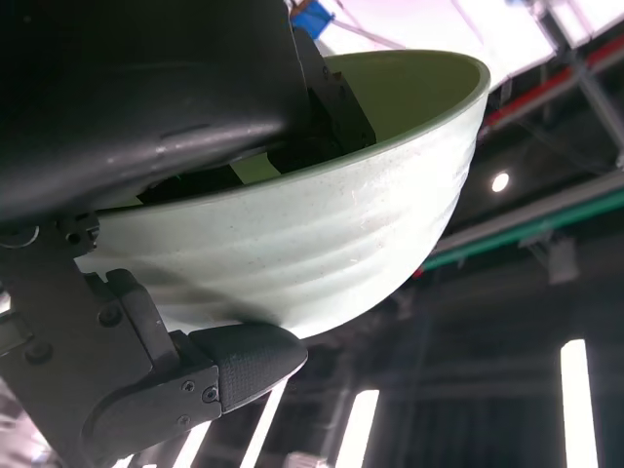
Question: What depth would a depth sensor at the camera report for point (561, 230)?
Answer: 9.6 feet.

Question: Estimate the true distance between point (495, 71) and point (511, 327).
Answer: 6.1 feet.

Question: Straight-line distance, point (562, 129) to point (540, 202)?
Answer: 3.7 feet.

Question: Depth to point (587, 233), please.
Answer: 9.0 feet.

